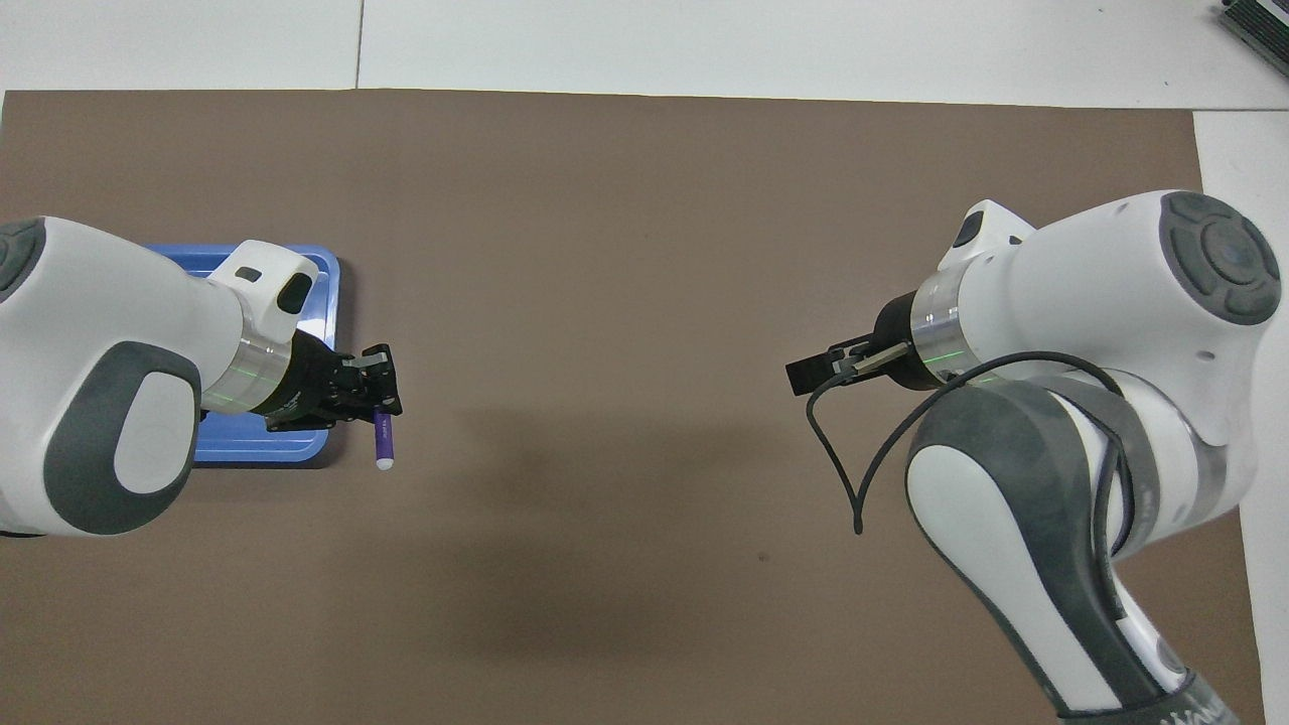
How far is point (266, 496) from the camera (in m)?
0.849
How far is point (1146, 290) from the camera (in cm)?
32.1
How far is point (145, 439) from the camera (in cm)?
39.8
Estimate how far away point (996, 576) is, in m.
0.329
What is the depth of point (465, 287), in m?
0.895
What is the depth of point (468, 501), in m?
0.855
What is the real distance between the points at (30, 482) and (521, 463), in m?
0.528
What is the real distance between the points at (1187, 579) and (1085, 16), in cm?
76.3
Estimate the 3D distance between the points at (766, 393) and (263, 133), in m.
0.753
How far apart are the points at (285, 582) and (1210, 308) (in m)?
0.906
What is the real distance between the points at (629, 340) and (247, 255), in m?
0.463
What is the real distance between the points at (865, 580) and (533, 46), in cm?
82.3
